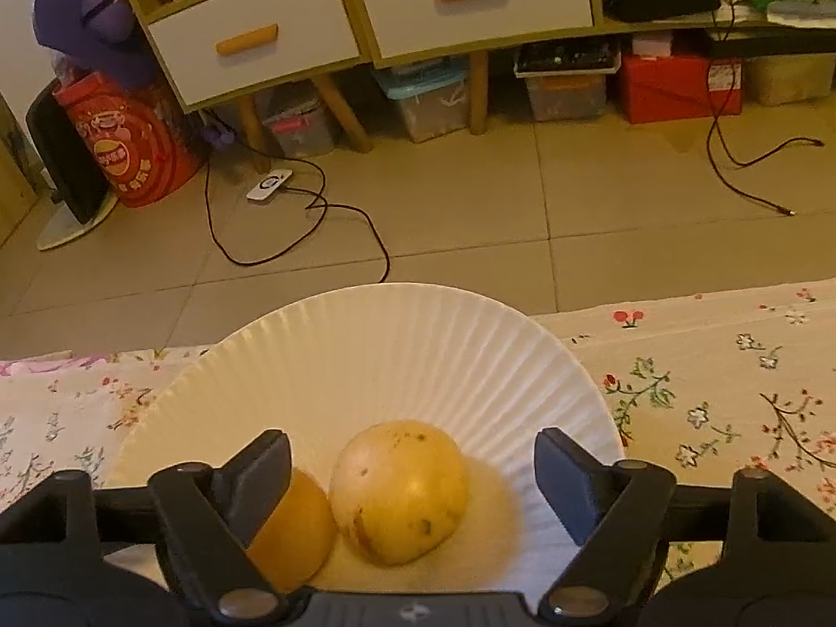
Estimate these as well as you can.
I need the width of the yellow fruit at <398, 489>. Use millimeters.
~46 mm
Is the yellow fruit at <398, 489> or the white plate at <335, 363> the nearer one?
the yellow fruit
